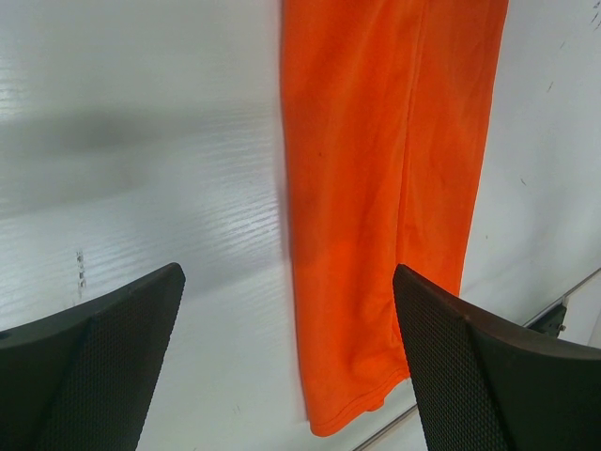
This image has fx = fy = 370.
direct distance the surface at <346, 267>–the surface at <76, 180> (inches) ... 7
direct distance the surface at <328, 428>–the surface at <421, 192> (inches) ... 9
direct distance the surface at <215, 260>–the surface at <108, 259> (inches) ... 2
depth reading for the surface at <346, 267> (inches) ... 11
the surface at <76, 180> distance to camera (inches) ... 7
